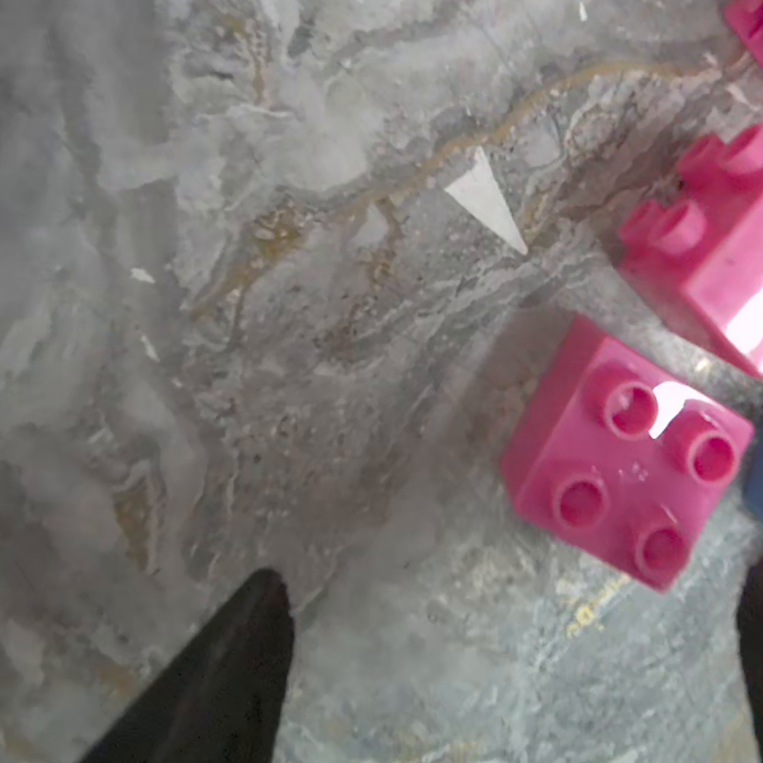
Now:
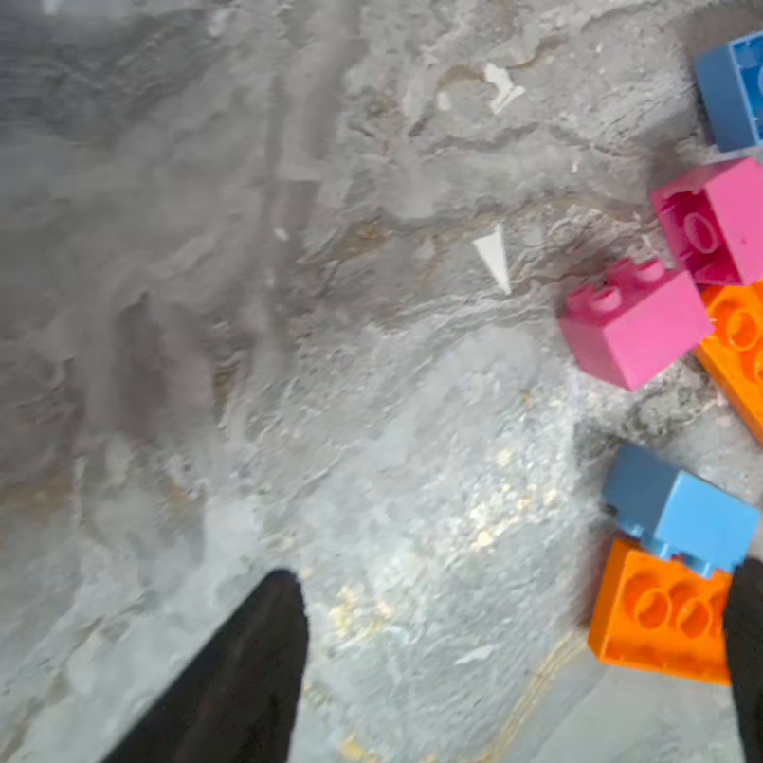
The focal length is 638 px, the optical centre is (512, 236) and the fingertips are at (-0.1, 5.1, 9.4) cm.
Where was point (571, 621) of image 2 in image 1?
[744, 688]
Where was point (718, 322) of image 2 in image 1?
out of view
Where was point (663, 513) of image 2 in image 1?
out of view
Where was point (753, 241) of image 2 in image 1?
out of view
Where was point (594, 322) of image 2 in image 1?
[672, 270]
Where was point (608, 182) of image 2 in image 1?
[648, 17]
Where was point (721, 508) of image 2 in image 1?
out of view
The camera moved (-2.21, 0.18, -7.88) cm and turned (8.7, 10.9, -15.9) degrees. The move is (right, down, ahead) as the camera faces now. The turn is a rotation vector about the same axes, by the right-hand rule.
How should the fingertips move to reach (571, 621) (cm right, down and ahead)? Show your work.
Same point in image 1: (744, 688)
Lens distortion: small
Corrected for the turn = (744, 688) rotated by (-8.7, -10.9, 15.9) degrees = (480, 869)
Disparity in y = 869 − 621 = 248 px
Pixels from centre = 869 − 236 = 633 px
Depth = (focal length × move down − pixels from centre × move ahead) ÷ disparity = (638 × 0.18 − 633 × (-7.88)) ÷ 248 = (114.84 − (-4988.04)) ÷ 248 = 5102.88 ÷ 248 = 20.6 cm
Right of the camera ≈ 1.9 cm
Down from the camera ≈ 11.6 cm
From the fingertips = (right, down, depth) − fingertips = (1.9, 11.6, 20.6) − (-0.1, 5.1, 9.4) = (2.0, 6.5, 11.2) cm
Between the fingers? no
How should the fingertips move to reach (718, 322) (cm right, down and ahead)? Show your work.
Same point in image 1: out of view, so can't triangulate
Estimated depth ≈ 21.1 cm
Right of the camera ≈ 6.9 cm
Down from the camera ≈ 2.7 cm
From the fingertips = (right, down, depth) − fingertips = (6.9, 2.7, 21.1) − (-0.1, 5.1, 9.4) = (7.0, -2.4, 11.7) cm
Between the fingers? no
